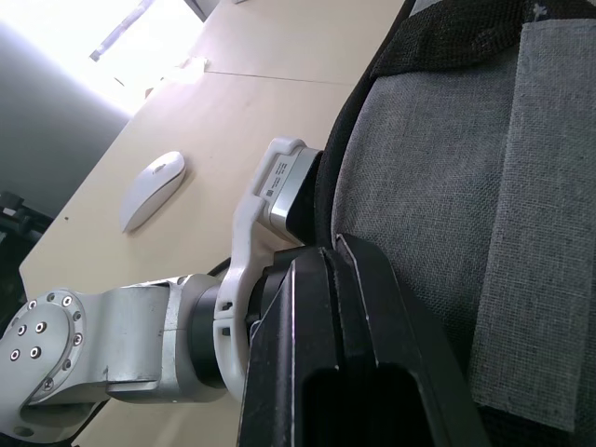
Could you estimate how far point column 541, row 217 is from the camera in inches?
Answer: The camera's distance to point column 541, row 217 comes out to 3.1 in.
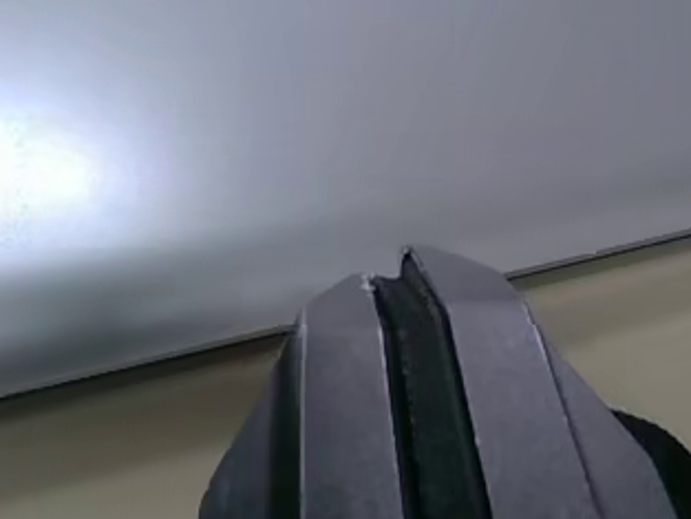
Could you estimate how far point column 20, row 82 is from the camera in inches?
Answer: The camera's distance to point column 20, row 82 comes out to 4.4 in.
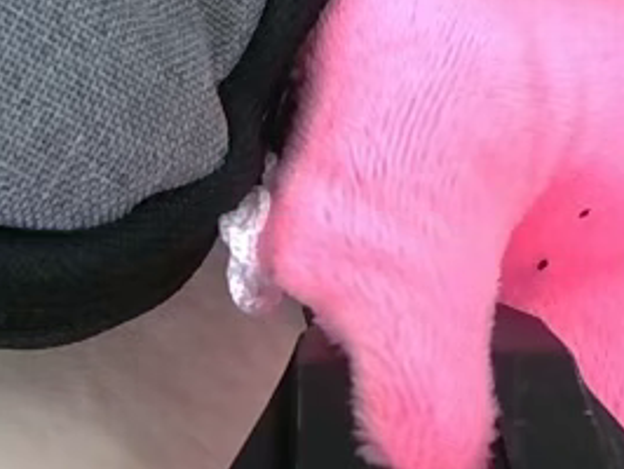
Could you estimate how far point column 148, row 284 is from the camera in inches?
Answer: The camera's distance to point column 148, row 284 comes out to 3.4 in.
